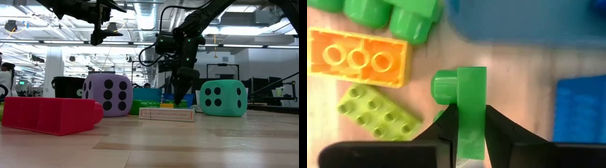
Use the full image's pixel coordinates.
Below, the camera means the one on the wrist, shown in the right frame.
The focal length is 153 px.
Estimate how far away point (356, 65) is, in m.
0.102
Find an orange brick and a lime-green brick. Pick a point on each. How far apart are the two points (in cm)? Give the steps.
Orange brick: pixel (357, 57), depth: about 10.2 cm
Lime-green brick: pixel (378, 118), depth: about 11.8 cm
Offset across the image: about 4.5 cm
Depth offset = 11.8 - 10.2 = 1.6 cm
Total distance = sqrt(offset across the image^2 + depth offset^2) = sqrt(4.5^2 + 1.6^2) = 4.8 cm
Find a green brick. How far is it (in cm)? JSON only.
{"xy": [470, 105], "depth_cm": 9.8}
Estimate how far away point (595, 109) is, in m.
0.088
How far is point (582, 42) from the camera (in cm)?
12.4
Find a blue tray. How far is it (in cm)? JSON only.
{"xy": [531, 19], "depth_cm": 12.0}
